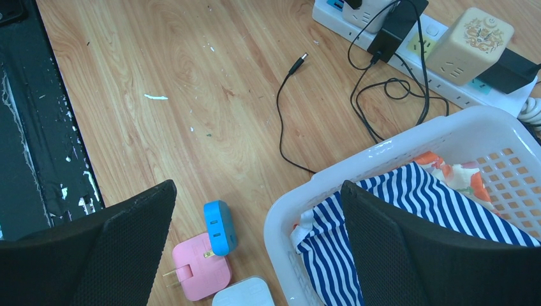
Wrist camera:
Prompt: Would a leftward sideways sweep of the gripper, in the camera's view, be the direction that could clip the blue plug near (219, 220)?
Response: yes

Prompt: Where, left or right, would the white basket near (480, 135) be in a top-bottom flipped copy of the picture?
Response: right

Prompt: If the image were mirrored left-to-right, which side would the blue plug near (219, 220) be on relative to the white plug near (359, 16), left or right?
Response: right

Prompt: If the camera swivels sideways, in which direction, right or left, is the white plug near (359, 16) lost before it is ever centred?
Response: left

